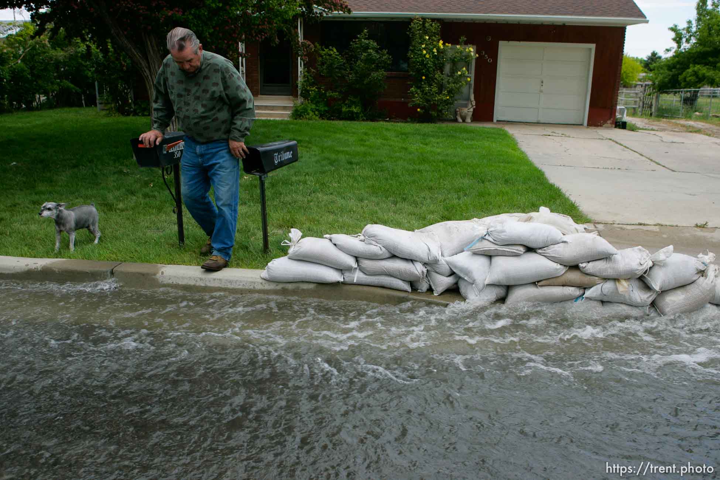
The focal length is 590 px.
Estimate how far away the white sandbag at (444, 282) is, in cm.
459.0
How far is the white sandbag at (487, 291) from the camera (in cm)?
449.6
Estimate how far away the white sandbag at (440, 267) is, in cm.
459.0
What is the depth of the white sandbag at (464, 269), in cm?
449.2
